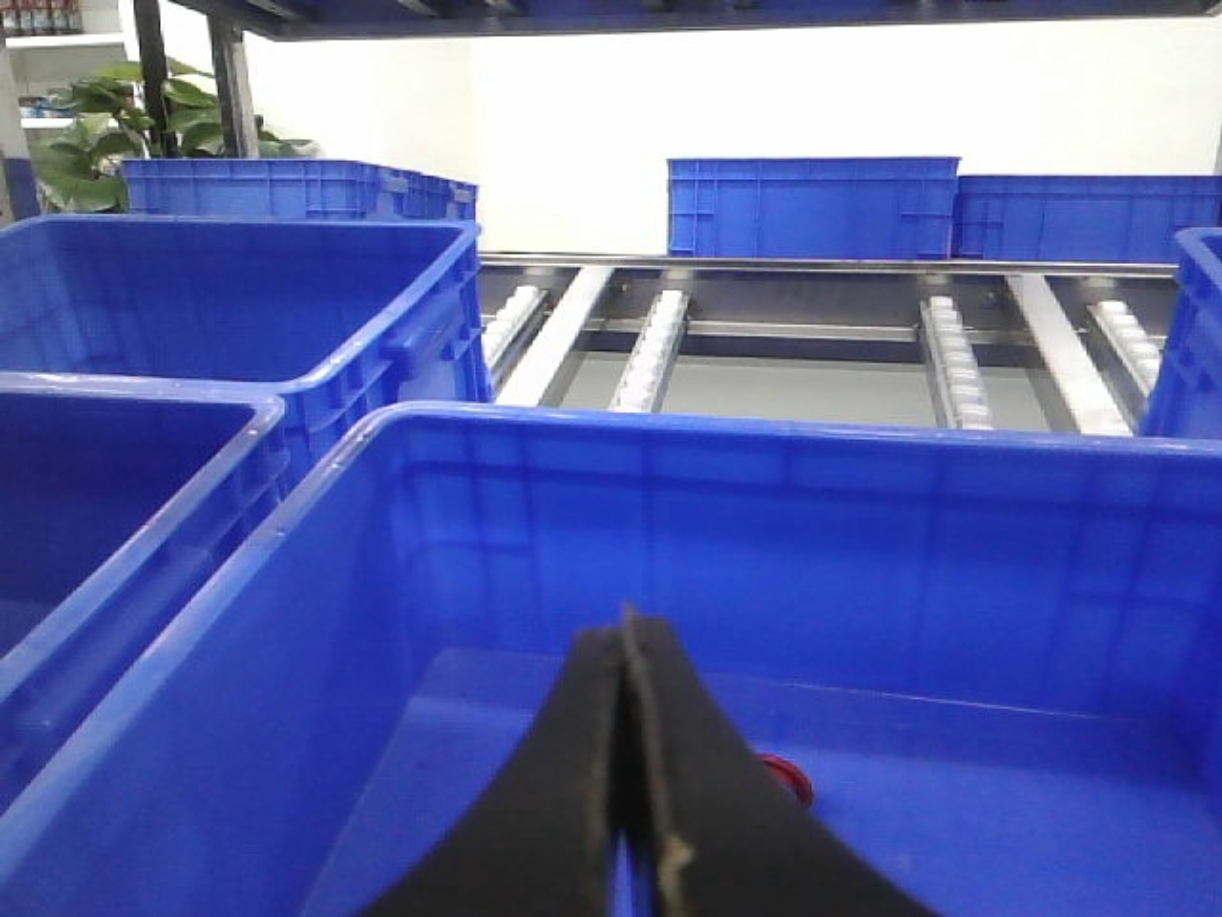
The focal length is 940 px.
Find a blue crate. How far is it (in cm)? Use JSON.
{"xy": [736, 209], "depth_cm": 145.5}
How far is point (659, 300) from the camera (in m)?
1.098
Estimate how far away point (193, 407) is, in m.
0.513
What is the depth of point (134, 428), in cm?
53.0
